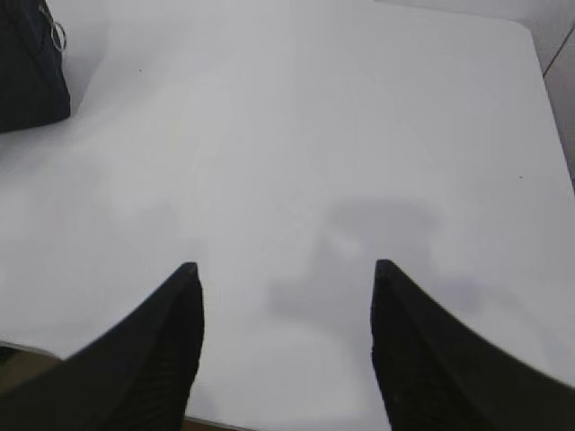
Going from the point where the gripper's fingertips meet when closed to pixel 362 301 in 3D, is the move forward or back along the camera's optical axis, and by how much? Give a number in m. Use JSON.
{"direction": "forward", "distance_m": 0.257}

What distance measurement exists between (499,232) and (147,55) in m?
0.459

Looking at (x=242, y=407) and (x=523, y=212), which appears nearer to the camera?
(x=242, y=407)

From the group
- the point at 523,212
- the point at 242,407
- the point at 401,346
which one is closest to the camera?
the point at 401,346

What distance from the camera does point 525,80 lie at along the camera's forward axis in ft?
1.860

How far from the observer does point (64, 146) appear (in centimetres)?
46.7

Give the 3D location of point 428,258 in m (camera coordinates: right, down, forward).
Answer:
(0.127, 0.054, 0.406)

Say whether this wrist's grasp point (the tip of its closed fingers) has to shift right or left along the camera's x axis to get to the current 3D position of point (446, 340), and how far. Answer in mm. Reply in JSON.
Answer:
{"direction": "right", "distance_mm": 29}

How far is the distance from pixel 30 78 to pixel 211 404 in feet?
1.152

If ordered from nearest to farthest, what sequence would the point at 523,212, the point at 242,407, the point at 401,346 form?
the point at 401,346 → the point at 242,407 → the point at 523,212

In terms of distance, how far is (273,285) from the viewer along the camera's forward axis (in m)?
0.384

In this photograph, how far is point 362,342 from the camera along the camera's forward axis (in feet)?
1.171

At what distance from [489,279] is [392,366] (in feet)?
1.099

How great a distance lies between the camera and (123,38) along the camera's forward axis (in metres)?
0.583

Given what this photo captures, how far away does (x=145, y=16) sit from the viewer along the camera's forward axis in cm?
61.5

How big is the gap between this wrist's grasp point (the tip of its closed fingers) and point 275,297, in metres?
0.263

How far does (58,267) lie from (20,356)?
0.076m

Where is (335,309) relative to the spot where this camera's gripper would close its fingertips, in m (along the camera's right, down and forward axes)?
(0.040, 0.068, 0.252)

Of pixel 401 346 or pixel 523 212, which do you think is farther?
pixel 523 212

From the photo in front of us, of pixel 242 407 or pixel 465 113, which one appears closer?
pixel 242 407

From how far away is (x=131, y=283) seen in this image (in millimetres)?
380

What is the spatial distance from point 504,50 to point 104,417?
66.9 centimetres

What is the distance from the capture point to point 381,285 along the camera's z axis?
105 mm

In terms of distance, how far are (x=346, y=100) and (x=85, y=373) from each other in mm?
494

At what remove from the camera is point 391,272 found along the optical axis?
0.109 m

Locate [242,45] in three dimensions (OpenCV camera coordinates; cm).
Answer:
(-6.3, -20.3, 58.4)

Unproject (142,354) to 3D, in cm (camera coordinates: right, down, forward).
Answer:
(-2.5, 2.6, 7.6)
